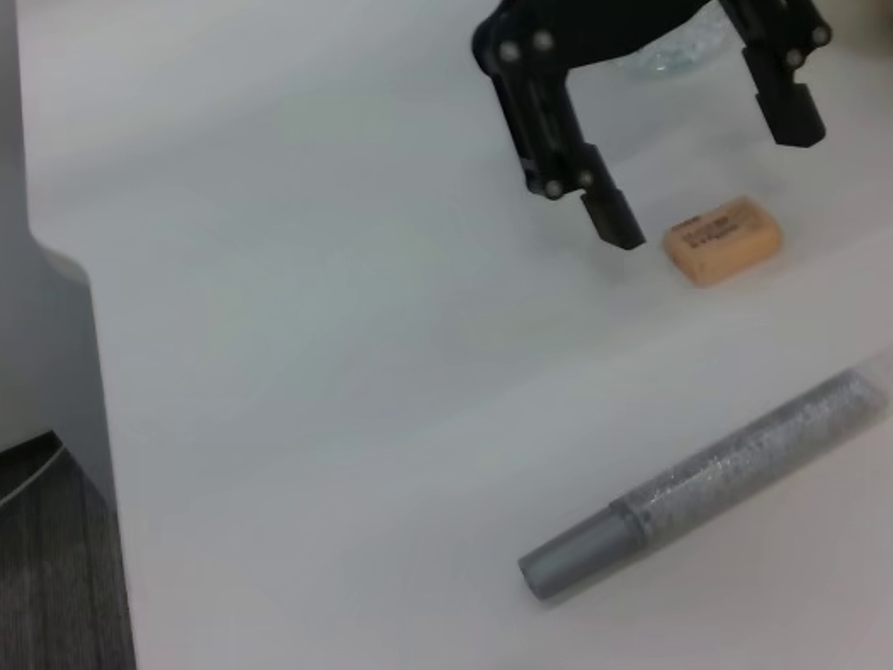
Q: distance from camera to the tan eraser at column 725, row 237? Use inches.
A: 13.6 inches
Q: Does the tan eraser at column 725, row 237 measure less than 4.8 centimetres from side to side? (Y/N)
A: Y
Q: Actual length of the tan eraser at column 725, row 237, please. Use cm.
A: 3.5 centimetres
